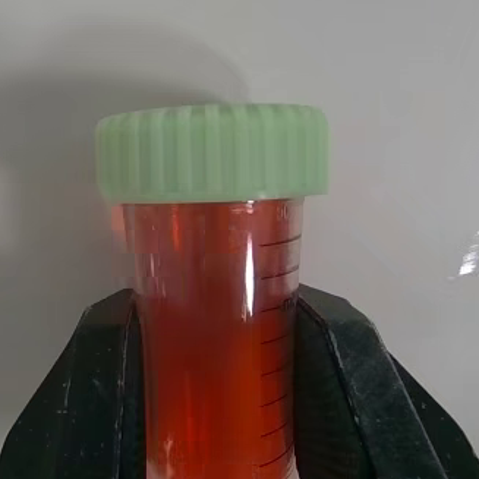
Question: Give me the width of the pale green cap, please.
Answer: 1.3 cm

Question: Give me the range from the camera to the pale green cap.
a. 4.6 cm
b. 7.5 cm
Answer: b

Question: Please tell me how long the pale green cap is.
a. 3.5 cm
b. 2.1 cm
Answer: a

